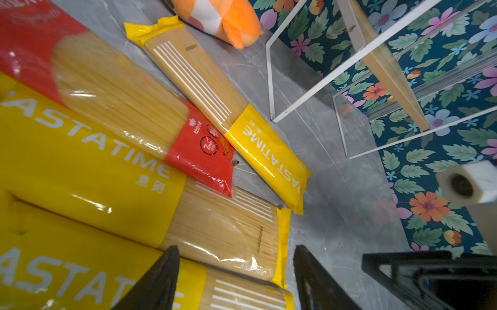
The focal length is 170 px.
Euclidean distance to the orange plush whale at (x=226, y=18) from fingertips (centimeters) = 29.8
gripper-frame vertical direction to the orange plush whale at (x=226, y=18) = up
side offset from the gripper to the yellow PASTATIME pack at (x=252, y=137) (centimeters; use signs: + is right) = +2.2
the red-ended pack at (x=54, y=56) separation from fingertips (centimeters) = 18.9
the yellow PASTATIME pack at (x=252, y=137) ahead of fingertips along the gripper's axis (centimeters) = 16.3
